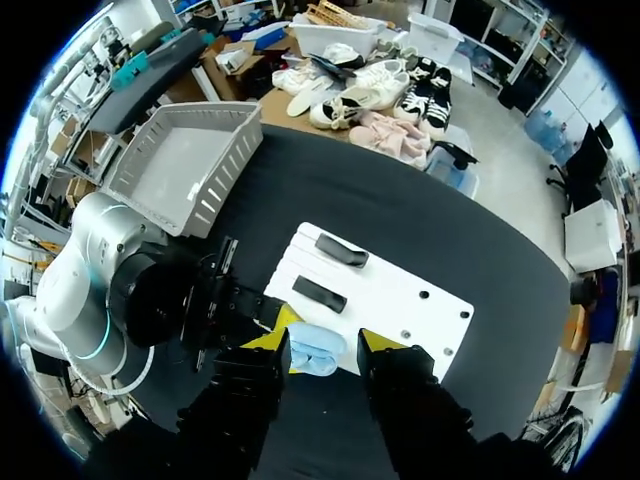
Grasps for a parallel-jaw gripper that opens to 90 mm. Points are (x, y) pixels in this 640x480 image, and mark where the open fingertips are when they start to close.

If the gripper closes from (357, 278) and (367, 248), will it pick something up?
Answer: Yes

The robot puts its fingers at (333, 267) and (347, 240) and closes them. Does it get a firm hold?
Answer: Yes

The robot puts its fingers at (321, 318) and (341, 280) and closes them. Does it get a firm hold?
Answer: No

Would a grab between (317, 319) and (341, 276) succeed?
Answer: No

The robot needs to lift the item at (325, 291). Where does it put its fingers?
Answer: [[305, 305], [335, 283]]

